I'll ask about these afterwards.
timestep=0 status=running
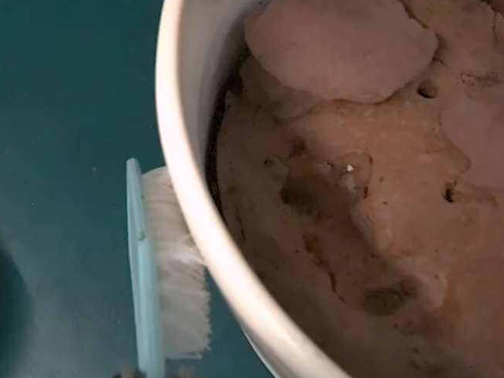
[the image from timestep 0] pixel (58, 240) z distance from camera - 30 cm.
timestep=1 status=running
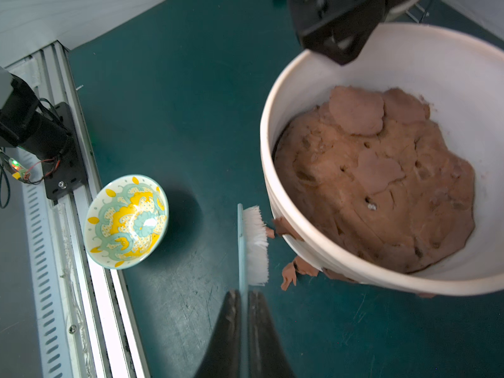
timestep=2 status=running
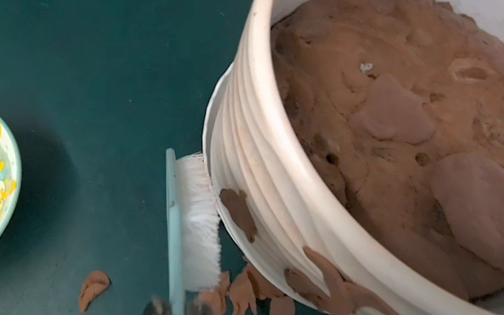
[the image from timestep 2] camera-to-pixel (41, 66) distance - 30 cm.
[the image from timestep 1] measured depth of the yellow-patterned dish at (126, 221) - 32 cm.
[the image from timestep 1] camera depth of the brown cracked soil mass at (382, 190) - 21 cm.
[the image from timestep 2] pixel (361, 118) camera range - 22 cm.
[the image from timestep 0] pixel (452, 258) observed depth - 18 cm.
